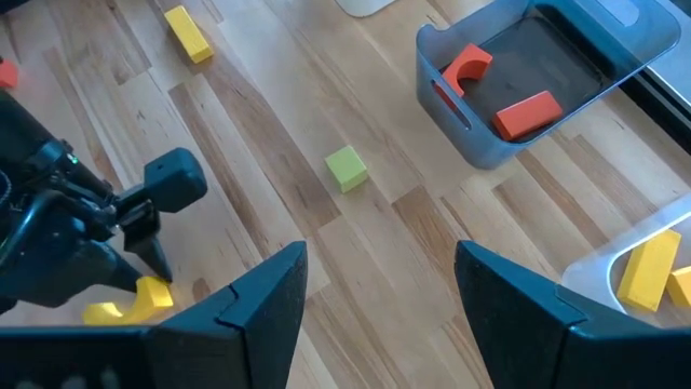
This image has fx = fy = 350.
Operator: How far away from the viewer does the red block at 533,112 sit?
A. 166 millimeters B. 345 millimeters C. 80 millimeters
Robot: B
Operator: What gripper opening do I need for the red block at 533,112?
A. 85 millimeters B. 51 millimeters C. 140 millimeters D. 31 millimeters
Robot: D
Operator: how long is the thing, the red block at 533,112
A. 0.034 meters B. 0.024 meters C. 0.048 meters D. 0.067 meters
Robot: D
